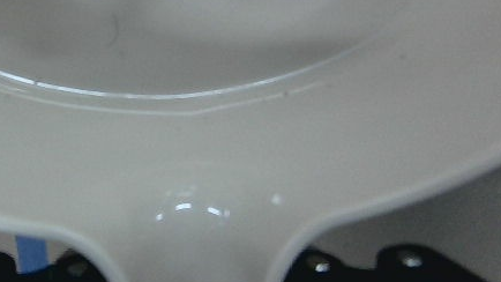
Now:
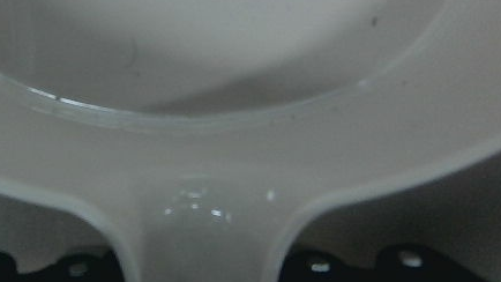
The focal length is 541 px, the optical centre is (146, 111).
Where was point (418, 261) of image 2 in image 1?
on the gripper
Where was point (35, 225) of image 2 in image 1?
out of view
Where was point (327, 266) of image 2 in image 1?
on the gripper
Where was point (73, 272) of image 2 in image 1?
on the gripper
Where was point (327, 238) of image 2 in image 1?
out of view
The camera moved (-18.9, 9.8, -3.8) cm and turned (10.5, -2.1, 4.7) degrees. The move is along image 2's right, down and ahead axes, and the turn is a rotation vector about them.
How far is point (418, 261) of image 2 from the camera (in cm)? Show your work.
Same point in image 1: it moves with the camera, so can't triangulate
Estimated depth ≈ 10.2 cm
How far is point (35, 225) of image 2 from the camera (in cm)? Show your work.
Same point in image 1: out of view, so can't triangulate
Estimated depth ≈ 20.5 cm
